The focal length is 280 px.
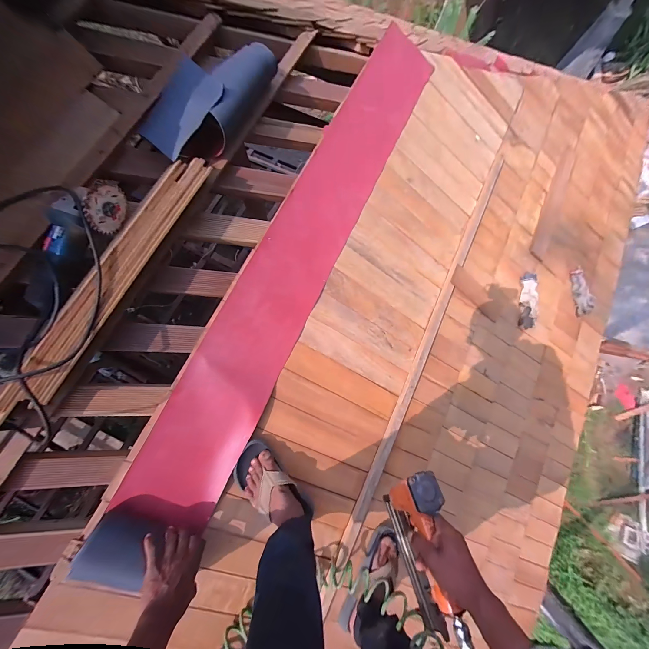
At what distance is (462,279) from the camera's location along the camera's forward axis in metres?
0.994

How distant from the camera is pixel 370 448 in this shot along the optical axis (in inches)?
31.95

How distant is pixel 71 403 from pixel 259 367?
38.4 cm

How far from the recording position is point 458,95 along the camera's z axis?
990 mm

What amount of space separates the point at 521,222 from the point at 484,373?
0.648 m

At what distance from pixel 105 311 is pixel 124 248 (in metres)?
0.130

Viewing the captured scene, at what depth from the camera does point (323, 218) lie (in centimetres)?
82.2

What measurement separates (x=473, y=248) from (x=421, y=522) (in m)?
0.910

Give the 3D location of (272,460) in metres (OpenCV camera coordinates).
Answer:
(-0.126, 0.327, 0.671)

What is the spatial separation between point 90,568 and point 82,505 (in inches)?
5.08

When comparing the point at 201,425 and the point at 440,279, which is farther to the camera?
the point at 440,279

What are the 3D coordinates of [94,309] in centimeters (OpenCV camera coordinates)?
(-46.5, -3.1, 56.3)

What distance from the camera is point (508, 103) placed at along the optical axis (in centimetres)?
109.5

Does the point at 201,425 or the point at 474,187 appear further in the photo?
the point at 474,187

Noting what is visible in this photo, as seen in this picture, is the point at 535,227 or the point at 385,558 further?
the point at 535,227

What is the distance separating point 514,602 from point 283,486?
103.4 centimetres

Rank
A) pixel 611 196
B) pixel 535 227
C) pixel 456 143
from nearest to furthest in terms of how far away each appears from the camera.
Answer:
pixel 456 143, pixel 535 227, pixel 611 196

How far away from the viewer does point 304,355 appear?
0.758 m

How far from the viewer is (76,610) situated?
1.775 ft

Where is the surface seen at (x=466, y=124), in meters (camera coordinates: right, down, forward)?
(0.518, -0.731, 1.017)

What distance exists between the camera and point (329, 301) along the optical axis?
789 millimetres

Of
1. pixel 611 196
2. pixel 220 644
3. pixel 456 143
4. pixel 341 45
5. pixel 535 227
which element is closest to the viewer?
pixel 220 644

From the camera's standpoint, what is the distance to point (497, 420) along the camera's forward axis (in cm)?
104.2
